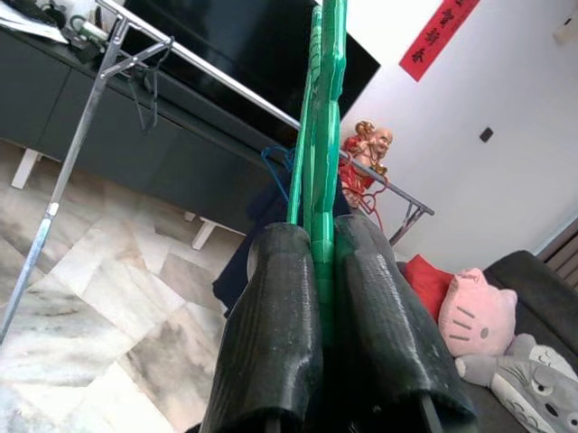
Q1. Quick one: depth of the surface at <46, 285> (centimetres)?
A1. I'd say 105.9 cm.

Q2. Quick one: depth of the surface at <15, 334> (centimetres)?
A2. I'd say 90.7 cm.

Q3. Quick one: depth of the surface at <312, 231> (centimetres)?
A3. I'd say 8.4 cm.

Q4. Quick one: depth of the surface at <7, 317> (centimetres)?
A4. I'd say 84.2 cm.

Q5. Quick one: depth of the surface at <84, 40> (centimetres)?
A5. I'd say 115.6 cm.

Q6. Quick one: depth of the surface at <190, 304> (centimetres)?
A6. I'd say 134.8 cm.

